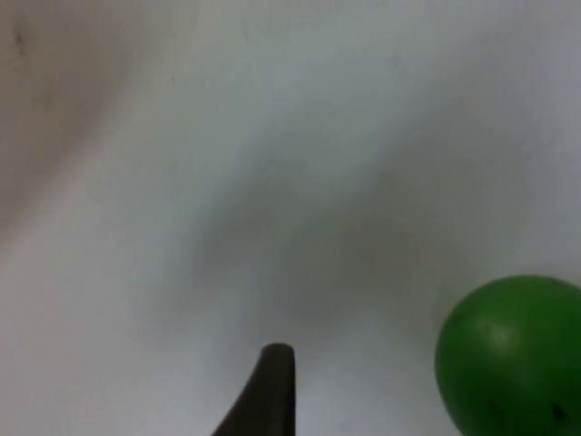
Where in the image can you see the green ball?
(512, 351)

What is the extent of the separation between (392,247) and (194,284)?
0.054m

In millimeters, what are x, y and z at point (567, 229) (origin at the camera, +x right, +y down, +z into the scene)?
(74, -1, 150)

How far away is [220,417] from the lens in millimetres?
150

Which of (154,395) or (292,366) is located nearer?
(292,366)

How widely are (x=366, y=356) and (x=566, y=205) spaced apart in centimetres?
6.7

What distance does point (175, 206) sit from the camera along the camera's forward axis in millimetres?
147

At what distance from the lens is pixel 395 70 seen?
0.147 meters

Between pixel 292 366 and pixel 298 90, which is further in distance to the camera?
pixel 298 90

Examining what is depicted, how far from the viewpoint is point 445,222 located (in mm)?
149

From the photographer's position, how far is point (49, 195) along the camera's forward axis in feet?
0.478

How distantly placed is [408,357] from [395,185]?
0.047 metres

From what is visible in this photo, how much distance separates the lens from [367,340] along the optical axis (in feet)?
0.492

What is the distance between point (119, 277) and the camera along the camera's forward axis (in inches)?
5.81

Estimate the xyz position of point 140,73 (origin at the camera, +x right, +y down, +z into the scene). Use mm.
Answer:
(-39, -42, 145)

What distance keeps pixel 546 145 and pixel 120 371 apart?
0.421 ft

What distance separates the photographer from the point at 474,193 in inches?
5.85
